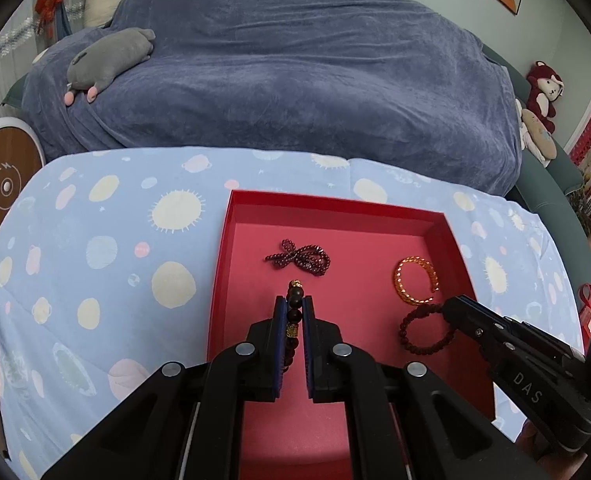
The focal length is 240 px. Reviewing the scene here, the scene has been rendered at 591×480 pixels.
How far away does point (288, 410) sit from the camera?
0.158m

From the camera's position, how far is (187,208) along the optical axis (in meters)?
0.255

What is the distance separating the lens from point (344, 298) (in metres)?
0.222

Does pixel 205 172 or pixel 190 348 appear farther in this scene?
pixel 205 172

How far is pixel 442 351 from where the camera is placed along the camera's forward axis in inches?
7.84

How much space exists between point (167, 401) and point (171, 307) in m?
0.166

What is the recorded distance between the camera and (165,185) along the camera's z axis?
0.887 feet

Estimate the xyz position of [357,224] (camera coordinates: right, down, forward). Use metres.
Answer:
(0.068, -0.017, 0.258)

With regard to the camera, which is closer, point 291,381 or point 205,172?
point 291,381

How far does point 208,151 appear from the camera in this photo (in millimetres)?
319

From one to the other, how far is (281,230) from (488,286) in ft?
0.971

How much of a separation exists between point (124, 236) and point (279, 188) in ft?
0.642

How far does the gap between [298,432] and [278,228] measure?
198mm

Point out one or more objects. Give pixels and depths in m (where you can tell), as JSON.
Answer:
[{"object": "red tray", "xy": [442, 226], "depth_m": 0.246}, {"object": "red bracelet", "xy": [425, 334]}, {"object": "dark bracelet", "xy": [294, 316]}, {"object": "blue dotted cloth", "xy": [97, 259], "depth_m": 0.199}, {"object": "gold bangle", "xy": [415, 275]}, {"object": "small dark-red bead string", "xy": [299, 258]}]

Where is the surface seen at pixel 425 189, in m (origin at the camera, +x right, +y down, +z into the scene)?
(0.211, -0.082, 0.346)

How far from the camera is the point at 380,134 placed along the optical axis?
692mm

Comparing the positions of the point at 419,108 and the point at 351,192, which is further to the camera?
the point at 419,108

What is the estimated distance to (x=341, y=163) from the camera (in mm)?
342
